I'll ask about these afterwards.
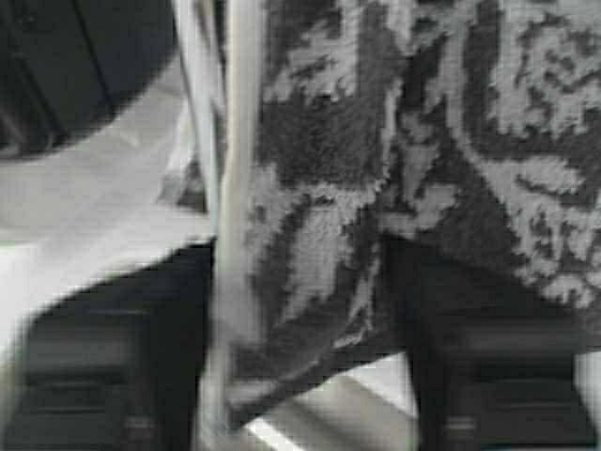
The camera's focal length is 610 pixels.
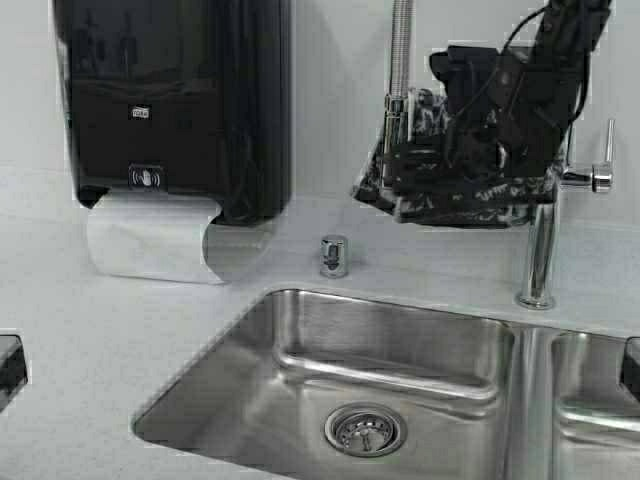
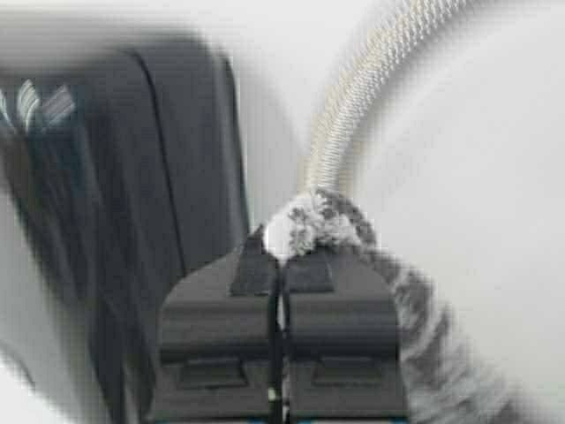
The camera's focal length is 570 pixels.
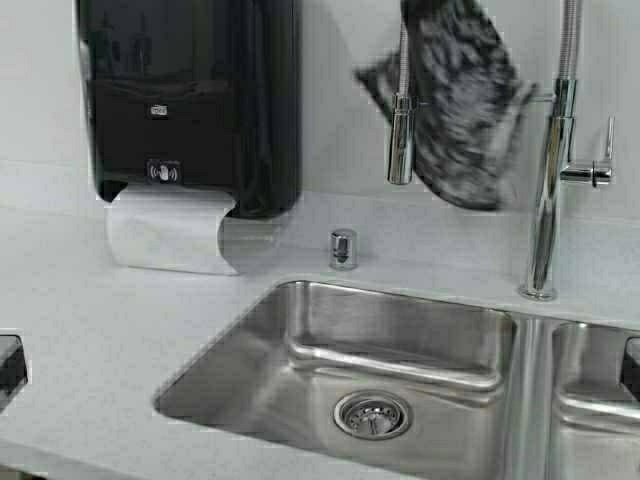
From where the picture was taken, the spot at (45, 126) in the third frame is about 0.301m away.
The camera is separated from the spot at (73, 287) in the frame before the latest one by 0.347m.
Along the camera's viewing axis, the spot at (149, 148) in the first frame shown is 0.424m out.
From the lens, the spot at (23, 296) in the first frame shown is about 0.359m away.
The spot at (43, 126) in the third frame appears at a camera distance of 0.301m.
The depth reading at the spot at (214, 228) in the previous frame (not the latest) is 0.425m.
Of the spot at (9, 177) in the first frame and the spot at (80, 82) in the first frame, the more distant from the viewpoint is the spot at (9, 177) in the first frame.
